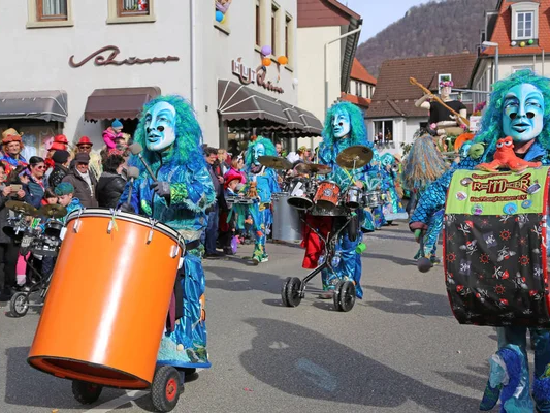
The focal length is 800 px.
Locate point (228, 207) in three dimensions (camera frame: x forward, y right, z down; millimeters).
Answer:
(13229, -770, 9)

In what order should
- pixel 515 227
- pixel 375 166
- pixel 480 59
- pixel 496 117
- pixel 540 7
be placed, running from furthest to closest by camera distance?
pixel 480 59, pixel 540 7, pixel 375 166, pixel 496 117, pixel 515 227

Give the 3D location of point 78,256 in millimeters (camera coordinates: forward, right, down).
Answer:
(4465, -1098, 280)

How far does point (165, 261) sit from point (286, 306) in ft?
12.4

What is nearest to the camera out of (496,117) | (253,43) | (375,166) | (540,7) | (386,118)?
(496,117)

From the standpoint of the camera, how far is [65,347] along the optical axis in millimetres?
4308

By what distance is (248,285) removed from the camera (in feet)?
32.5

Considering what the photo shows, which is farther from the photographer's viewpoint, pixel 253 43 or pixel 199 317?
pixel 253 43

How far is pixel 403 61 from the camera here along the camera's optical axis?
76.6 metres

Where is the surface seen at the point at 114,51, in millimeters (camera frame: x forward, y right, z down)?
(17772, -3587, -3461)

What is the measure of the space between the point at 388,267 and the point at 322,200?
3923 millimetres

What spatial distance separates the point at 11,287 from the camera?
9135mm

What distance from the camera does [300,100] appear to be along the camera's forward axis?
1436 inches

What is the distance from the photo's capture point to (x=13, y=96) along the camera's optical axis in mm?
17834

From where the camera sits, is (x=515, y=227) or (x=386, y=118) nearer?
(x=515, y=227)

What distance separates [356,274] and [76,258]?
15.0 feet

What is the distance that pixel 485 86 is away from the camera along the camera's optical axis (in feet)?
175

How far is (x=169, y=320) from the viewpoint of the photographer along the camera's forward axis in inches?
198

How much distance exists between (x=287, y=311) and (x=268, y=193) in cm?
493

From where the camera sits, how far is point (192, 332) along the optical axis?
533 cm

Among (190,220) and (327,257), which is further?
(327,257)

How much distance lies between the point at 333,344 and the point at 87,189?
4.22 metres

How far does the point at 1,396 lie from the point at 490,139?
3.57 m
